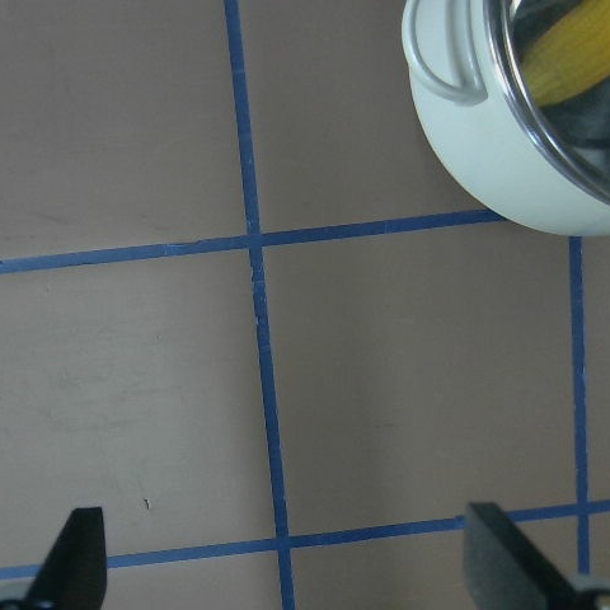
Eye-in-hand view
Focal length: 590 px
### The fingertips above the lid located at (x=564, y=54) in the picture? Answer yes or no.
no

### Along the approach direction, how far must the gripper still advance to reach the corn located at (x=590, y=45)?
20.2 centimeters

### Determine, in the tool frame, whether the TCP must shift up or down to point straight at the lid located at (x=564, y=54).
up

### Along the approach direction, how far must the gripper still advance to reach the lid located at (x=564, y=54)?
20.3 centimeters

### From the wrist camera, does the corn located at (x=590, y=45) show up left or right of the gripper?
right

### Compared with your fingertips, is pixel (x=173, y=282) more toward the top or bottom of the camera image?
top

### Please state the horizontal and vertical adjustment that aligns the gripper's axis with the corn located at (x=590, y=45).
right: 19.7 centimeters, up: 19.1 centimeters

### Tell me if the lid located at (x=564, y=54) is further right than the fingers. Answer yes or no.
yes

